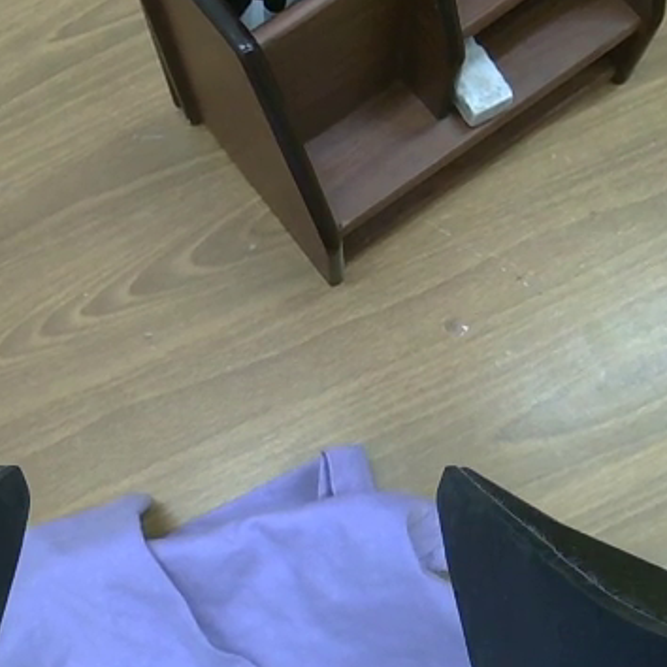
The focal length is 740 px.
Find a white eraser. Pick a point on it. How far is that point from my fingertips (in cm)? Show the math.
Where the fingertips would meet: pixel (229, 484), depth ≈ 14.9 cm
White eraser: pixel (479, 91), depth ≈ 31.7 cm
Forward = object depth - fingertip depth = 31.7 - 14.9 = 16.8 cm
Right of the fingertips ≈ 10.1 cm
Down from the fingertips ≈ -14.9 cm
Straight-line distance = √(forward² + right² + down²) = √(16.8² + 10.1² + (-14.9)²) = 24.6 cm
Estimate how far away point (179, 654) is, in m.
0.316
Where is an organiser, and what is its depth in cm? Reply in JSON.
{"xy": [325, 100], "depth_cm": 31.6}
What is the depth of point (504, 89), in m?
0.317
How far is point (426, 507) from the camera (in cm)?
31.2
